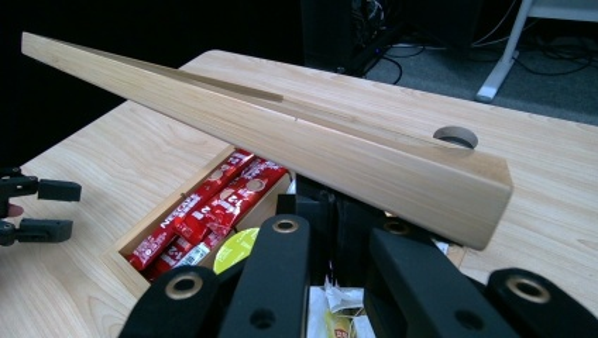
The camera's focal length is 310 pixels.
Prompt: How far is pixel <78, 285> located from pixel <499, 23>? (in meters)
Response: 2.084 meters.

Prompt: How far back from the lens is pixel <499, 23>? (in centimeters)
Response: 164.6 centimeters.

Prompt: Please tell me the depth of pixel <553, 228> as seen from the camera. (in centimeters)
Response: 27.9 centimeters.

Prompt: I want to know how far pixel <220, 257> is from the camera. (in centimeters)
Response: 21.5 centimeters.

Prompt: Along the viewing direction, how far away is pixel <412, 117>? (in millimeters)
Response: 417 millimeters.

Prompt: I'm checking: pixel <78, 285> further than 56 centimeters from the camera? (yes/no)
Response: No.

